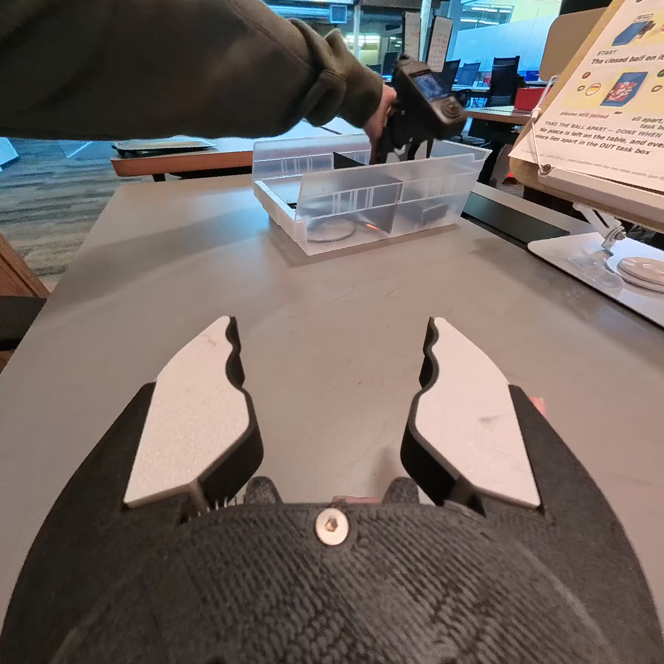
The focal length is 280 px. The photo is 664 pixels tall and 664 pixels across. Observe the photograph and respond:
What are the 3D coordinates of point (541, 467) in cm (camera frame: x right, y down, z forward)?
(4.8, 3.1, 6.4)

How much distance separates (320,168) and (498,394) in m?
0.520

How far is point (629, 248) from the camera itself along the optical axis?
379mm

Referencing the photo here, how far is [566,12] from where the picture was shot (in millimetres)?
1278

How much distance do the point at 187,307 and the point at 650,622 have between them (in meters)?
0.326

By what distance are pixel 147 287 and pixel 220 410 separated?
1.014 ft

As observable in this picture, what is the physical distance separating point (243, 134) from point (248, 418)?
1.219 ft

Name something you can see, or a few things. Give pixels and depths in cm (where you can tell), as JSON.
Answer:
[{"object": "black cable", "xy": [332, 231]}, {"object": "document stand", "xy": [592, 251], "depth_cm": 37.4}, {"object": "black divider", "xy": [380, 222], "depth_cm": 38.9}, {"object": "olive sleeve", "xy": [222, 72], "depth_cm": 26.7}, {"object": "printed sheet", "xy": [610, 100], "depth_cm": 26.3}]

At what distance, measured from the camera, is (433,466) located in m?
0.067

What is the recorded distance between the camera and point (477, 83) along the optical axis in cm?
494.4

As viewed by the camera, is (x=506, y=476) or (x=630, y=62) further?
(x=630, y=62)

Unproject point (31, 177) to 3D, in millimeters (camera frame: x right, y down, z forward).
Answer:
(-3505, -1804, 3247)

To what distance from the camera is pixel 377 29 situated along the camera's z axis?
4.932m

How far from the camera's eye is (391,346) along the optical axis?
25.0 cm

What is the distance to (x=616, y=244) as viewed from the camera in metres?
0.385

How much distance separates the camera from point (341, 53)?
0.335m

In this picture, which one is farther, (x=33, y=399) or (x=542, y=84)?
(x=542, y=84)

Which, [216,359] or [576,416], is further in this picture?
[576,416]
